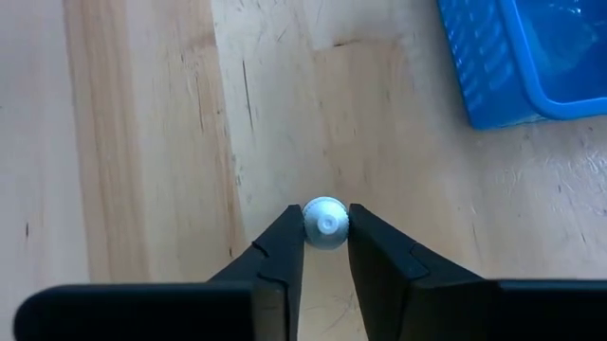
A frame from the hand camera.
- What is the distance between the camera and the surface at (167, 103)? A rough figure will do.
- 6 inches
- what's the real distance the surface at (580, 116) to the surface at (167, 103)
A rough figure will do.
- 6 inches
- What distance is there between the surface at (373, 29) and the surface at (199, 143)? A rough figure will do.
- 4 inches
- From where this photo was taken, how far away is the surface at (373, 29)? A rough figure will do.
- 6 inches
